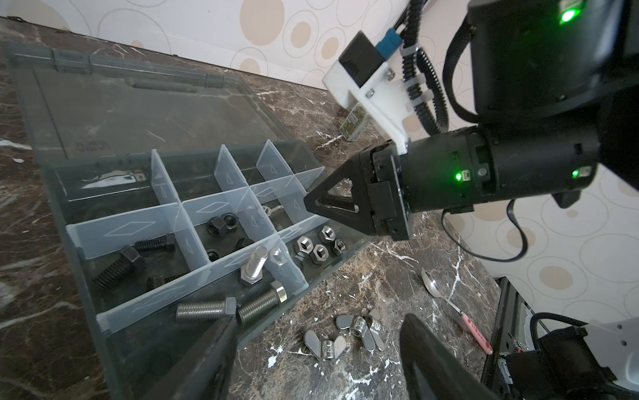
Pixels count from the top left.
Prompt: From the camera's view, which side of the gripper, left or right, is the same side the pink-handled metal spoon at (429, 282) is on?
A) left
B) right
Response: B

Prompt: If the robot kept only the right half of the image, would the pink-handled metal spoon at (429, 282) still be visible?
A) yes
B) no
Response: A

